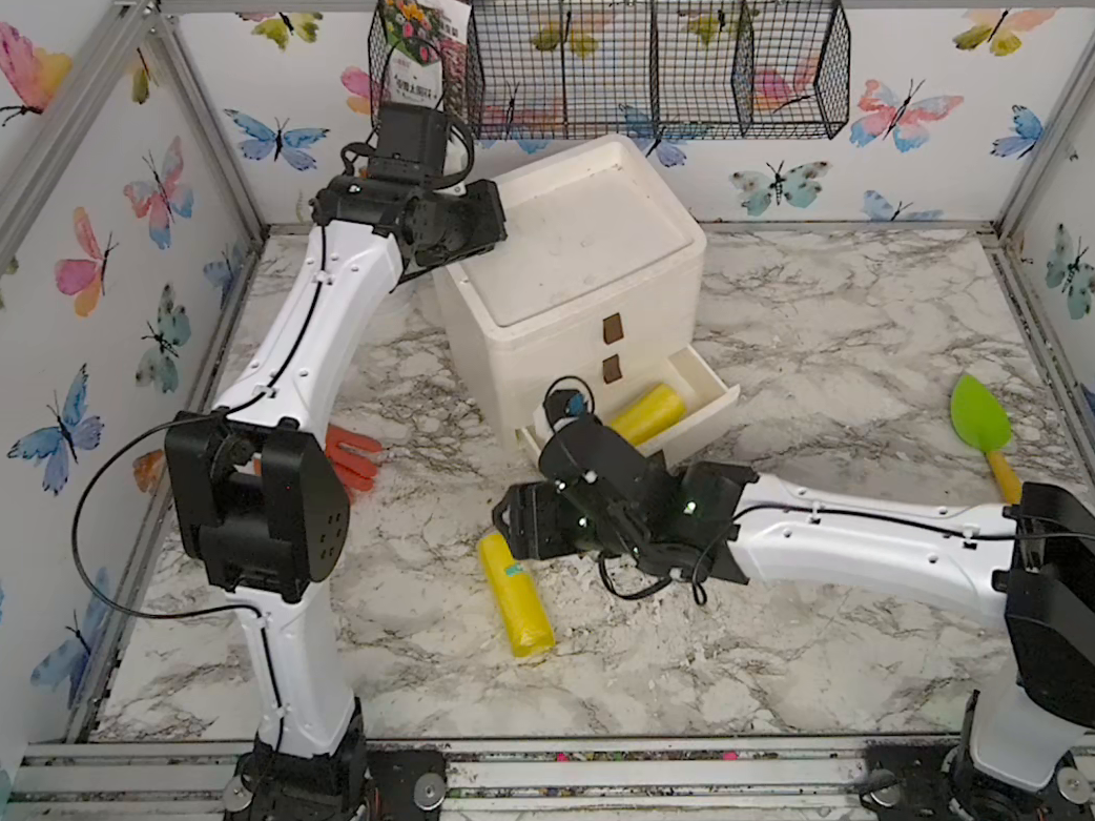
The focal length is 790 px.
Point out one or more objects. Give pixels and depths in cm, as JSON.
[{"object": "white top drawer", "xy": [611, 324], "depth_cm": 85.5}, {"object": "aluminium base rail", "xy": [45, 798], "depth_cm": 76.1}]
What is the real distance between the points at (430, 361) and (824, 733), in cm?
64.0
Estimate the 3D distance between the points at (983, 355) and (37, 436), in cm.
113.7
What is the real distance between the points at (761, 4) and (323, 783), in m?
0.911
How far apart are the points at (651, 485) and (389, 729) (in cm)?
42.1
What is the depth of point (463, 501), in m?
0.948
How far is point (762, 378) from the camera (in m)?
1.062
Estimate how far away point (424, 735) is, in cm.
79.0
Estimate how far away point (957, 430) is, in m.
1.008
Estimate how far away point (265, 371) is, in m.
0.523
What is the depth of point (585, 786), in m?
0.766
